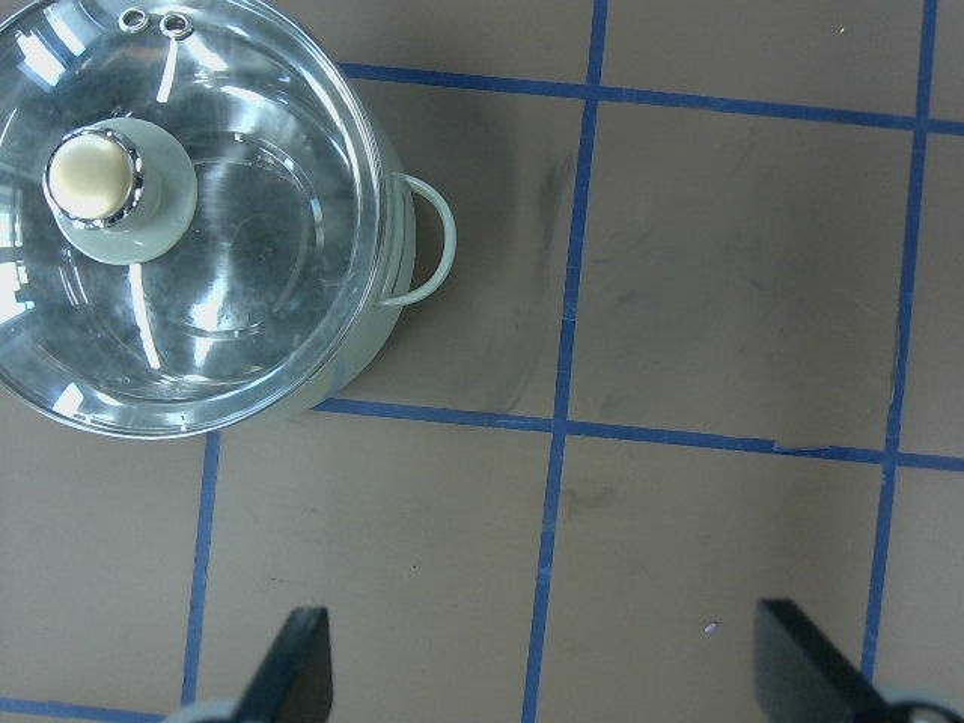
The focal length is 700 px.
<question>Before grasping the lid, what lateral and vertical alignment move is needed? No need to be exact. Spell it out.</question>
<answer>One hundred fifty-one millimetres to the left and one hundred twenty-six millimetres up</answer>
<question>Tell me whether the jaws would still fall short of the lid once pushed 300 millimetres along their axis. Answer yes or no.</question>
<answer>No</answer>
